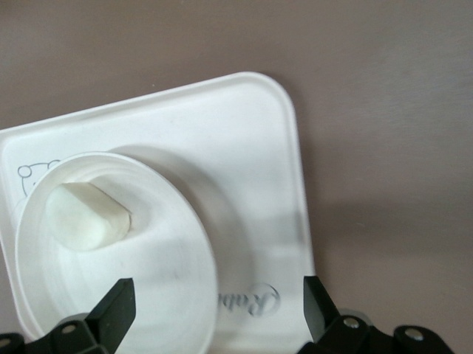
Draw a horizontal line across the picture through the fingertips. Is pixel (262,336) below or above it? Below
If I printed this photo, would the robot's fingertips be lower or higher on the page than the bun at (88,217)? Lower
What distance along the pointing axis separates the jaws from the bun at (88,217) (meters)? About 0.067 m
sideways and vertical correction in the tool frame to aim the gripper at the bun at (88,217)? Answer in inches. Left 4.3 in, up 0.8 in
